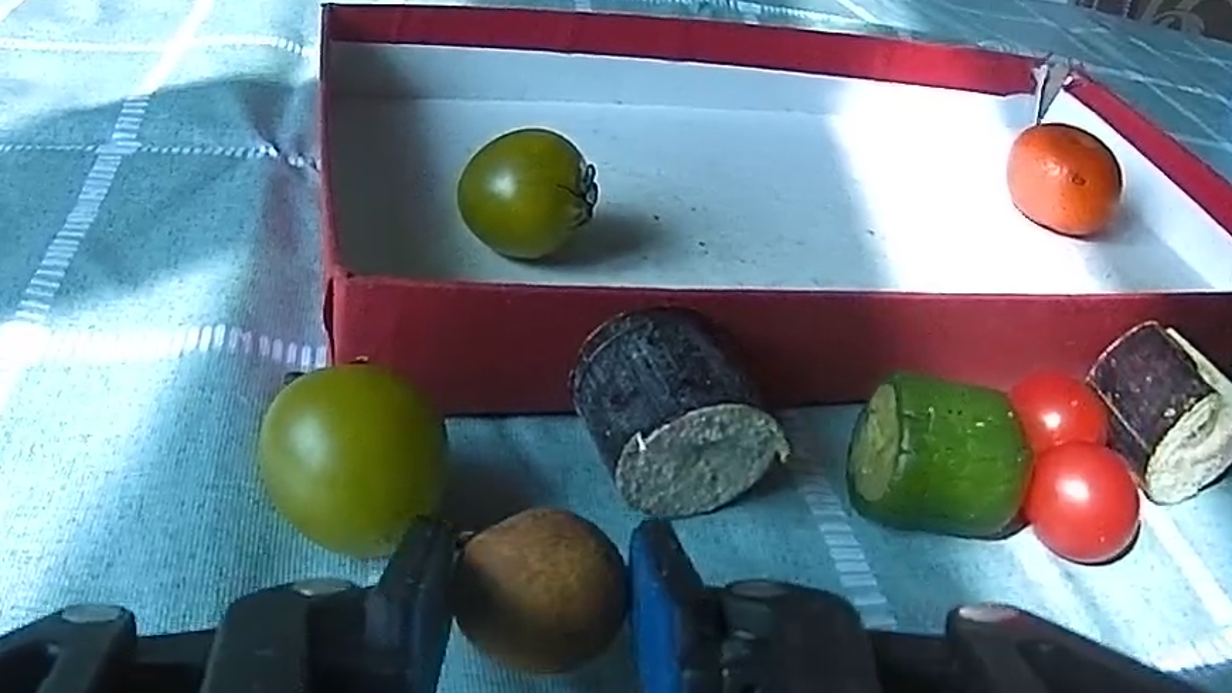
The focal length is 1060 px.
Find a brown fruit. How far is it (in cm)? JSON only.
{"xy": [540, 587], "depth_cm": 13.8}
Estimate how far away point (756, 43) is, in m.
0.397
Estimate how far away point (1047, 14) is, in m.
0.694
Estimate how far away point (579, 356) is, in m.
0.213
